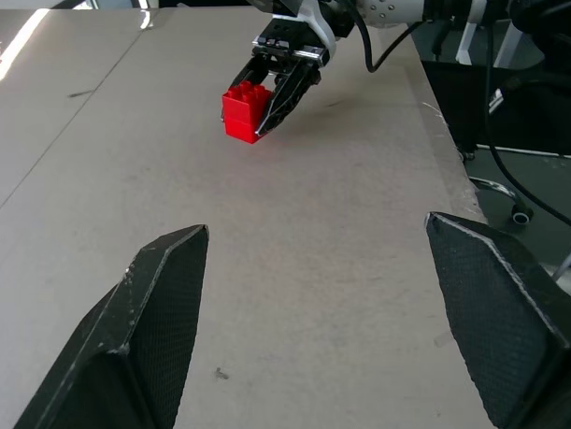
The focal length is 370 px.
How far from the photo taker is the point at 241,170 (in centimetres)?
31.7

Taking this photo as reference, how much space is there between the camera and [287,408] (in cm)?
18.5

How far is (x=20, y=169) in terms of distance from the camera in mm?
342

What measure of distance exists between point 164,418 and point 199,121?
1.117ft

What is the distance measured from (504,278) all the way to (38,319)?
26.1 cm

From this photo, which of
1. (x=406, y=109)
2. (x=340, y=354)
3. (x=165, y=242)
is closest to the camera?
(x=165, y=242)

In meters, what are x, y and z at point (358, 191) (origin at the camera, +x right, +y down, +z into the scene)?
(0.057, -0.018, 0.292)

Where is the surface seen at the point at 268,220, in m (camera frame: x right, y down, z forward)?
(-0.013, 0.004, 0.276)

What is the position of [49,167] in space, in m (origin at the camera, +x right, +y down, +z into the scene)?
(-0.222, -0.044, 0.341)

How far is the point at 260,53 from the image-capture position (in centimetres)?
33.7

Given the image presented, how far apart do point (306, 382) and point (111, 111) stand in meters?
0.355

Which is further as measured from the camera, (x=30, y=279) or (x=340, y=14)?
(x=340, y=14)

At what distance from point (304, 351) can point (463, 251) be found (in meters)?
0.142

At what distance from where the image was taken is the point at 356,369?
19.5cm

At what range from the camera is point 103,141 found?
364 millimetres

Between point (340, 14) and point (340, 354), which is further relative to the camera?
point (340, 14)

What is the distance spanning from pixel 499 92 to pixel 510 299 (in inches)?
34.35

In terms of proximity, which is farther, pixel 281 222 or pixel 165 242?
pixel 281 222

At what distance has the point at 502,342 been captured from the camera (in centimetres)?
6.9

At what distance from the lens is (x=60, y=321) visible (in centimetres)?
22.9

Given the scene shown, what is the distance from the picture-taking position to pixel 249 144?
0.344m

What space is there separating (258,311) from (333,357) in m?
0.052

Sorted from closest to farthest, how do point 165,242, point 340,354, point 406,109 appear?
point 165,242 < point 340,354 < point 406,109
